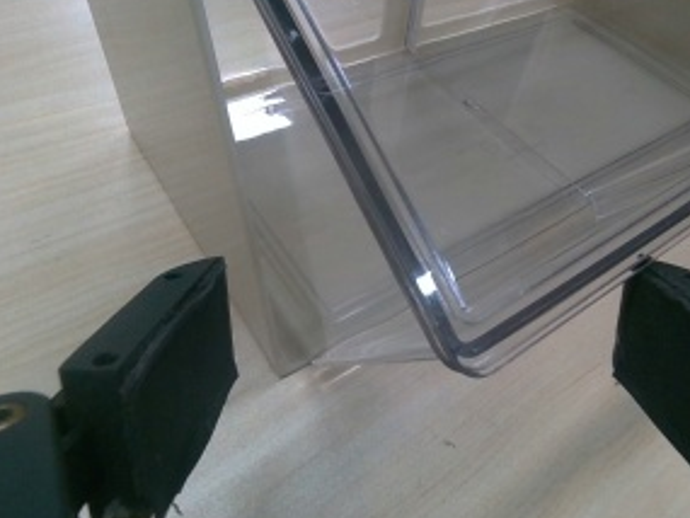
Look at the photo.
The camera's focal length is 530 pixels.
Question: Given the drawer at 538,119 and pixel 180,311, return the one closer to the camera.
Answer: pixel 180,311

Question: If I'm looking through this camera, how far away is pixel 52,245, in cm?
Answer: 17.3 cm

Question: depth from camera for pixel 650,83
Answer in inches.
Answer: 10.2 in

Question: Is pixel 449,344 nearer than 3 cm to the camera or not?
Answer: no

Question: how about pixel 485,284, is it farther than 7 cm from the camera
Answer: yes

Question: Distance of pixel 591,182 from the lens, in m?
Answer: 0.210 m

